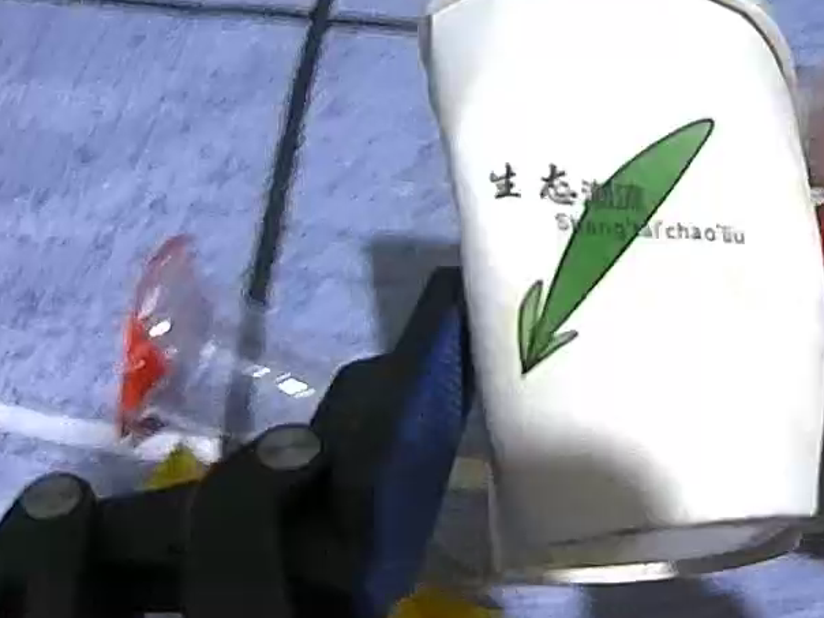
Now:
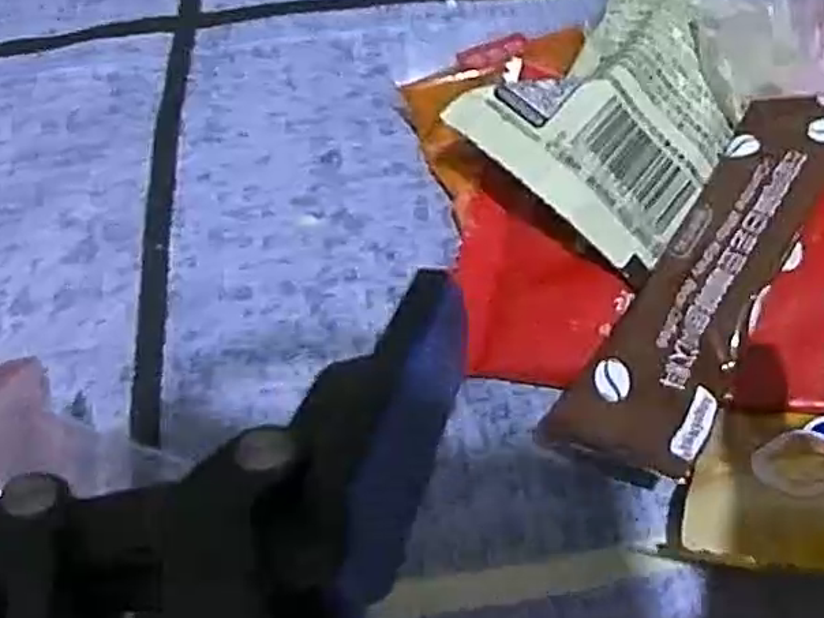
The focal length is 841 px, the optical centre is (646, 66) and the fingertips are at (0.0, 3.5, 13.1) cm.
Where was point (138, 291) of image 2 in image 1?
[260, 216]
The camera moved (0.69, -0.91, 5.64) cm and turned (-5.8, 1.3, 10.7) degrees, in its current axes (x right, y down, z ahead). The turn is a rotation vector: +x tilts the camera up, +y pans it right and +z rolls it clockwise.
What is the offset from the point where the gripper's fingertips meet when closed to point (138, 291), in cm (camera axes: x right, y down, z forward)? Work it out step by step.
Same point in image 1: (260, 216)
Lens distortion: too large to triangulate
Estimated depth ≈ 14.5 cm
Right of the camera ≈ -10.4 cm
Down from the camera ≈ 4.6 cm
From the fingertips = (right, down, depth) - fingertips = (-10.4, 4.6, 14.5) - (0.0, 3.5, 13.1) = (-10.4, 1.1, 1.4) cm
Would closing now pinch that exact spot? no
